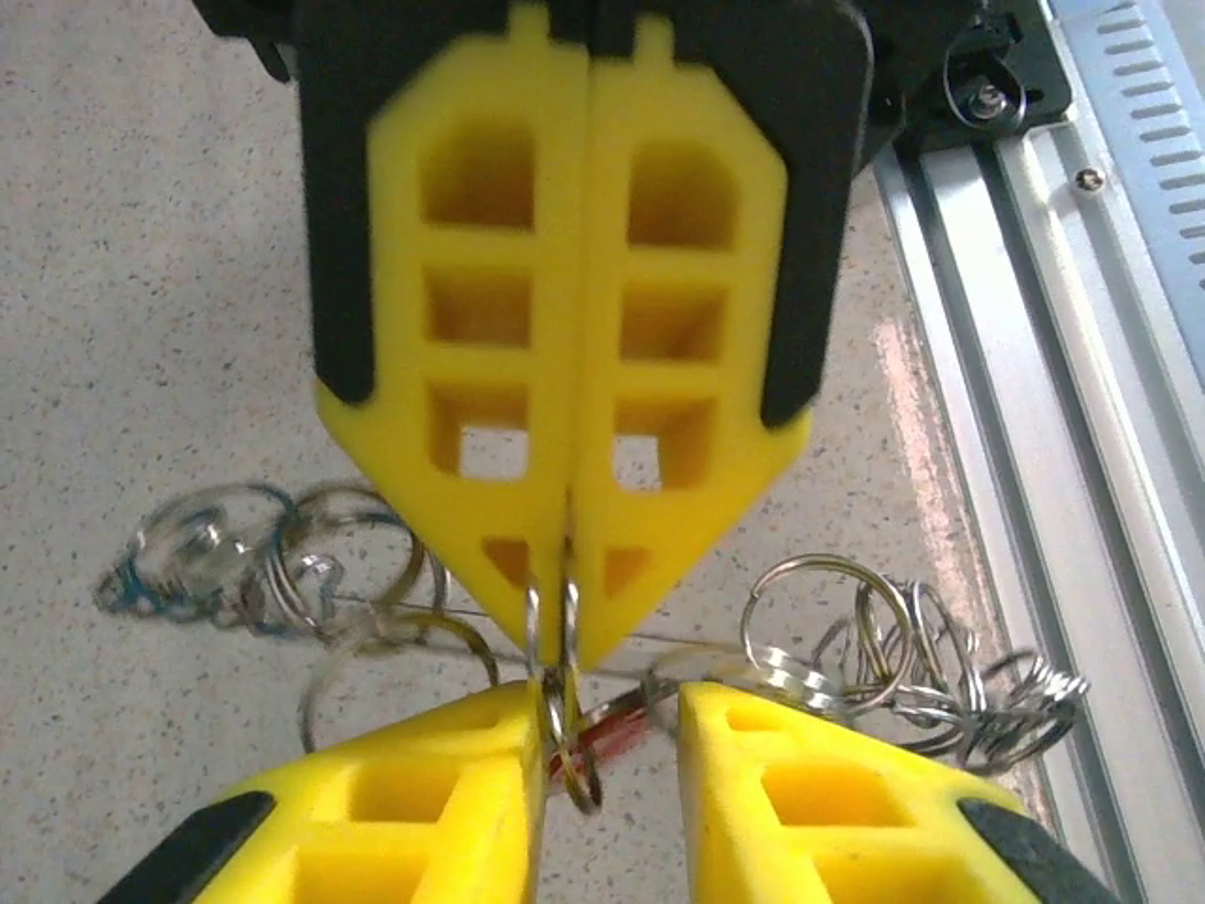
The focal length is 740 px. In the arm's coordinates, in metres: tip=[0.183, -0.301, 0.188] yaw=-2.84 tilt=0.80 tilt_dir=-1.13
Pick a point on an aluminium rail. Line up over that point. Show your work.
Aluminium rail: pixel (1055, 379)
Spot straight below the gripper: (683, 702)
Gap right in the picture ≈ 0.141 m
Gap up in the picture ≈ 0.115 m
Picture right, in the arm's axes = (cos(yaw), sin(yaw)) = (cos(-2.84), sin(-2.84)) = (-0.955, -0.297)
Picture up, in the arm's axes = (-sin(yaw), cos(yaw)) = (0.297, -0.955)
Move = gap right * picture right + gap up * picture up = 0.141 * (-0.955, -0.297) + 0.115 * (0.297, -0.955) = (-0.100, -0.152) m
New position = tip + move = (0.183, -0.301) + (-0.100, -0.152) = (0.083, -0.453) m
Distance to move = sqrt((-0.100)^2 + (-0.152)^2) = 0.182 m
Lined up before the move (within 0.02 m)? 0.182 >= 0.02, so no
